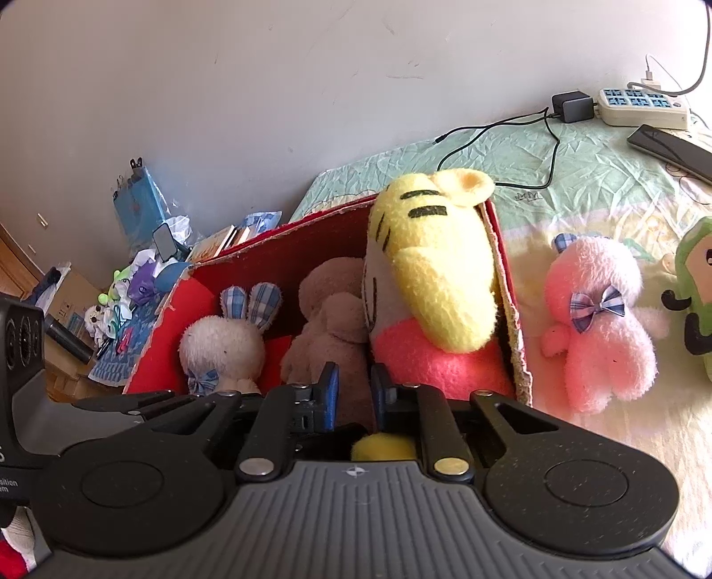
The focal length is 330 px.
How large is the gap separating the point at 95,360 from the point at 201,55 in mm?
852

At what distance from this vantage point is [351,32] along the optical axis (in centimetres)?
43.9

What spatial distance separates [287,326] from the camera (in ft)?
1.097

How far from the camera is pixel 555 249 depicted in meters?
0.267

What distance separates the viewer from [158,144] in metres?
0.676

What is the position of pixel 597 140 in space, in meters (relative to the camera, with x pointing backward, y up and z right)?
(-0.349, 0.213, 0.345)

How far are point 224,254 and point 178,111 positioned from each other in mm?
556

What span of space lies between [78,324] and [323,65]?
1121mm

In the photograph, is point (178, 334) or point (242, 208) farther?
point (242, 208)

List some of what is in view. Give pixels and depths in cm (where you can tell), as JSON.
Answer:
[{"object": "power strip", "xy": [641, 107]}, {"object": "pink rabbit", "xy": [596, 320], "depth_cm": 17.6}, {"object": "bed", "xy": [601, 178], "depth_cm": 30.6}]

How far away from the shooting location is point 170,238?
27.61 inches

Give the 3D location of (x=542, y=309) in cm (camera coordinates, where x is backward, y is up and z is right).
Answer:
(-25.1, -1.7, 15.7)

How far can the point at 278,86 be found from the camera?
0.540 m

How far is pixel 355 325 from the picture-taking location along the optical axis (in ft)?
0.613

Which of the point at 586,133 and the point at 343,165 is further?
the point at 343,165

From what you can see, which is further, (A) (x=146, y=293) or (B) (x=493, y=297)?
(A) (x=146, y=293)

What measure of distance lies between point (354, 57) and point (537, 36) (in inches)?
12.54

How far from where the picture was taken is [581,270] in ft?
0.602
